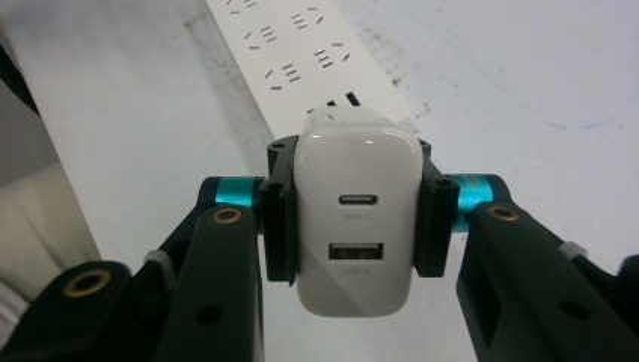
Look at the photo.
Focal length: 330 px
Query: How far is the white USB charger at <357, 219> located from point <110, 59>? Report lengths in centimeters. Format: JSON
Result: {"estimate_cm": 30.0}
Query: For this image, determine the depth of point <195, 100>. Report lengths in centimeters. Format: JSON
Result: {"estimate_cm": 26.1}
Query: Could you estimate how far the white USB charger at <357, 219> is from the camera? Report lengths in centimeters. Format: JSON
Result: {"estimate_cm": 8.9}
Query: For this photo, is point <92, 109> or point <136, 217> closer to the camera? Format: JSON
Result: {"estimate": "point <136, 217>"}
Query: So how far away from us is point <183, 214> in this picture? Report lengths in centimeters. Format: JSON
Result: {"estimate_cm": 22.2}
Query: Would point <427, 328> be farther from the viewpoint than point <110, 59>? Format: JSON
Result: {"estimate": false}
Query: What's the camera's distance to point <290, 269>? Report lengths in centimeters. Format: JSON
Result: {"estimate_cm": 9.1}
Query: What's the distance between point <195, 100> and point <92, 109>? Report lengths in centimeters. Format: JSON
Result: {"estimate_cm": 8.6}
